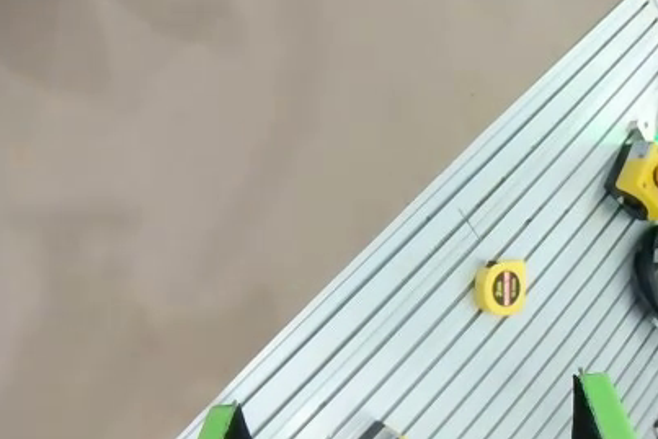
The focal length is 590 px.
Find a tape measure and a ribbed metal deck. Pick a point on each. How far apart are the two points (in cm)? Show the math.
Tape measure: at (502, 279), depth ~ 63.9 cm
Ribbed metal deck: at (395, 348), depth ~ 59.9 cm
Gap in the image plane ~ 13.3 cm
Depth gap = 63.9 - 59.9 = 4.0 cm
Distance = sqrt(gap in the image plane**2 + depth gap**2) = sqrt(13.3**2 + 4.0**2) = 13.9 cm
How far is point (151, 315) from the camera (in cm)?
35.2
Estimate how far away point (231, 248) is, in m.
0.38
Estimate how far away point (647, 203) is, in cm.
71.1
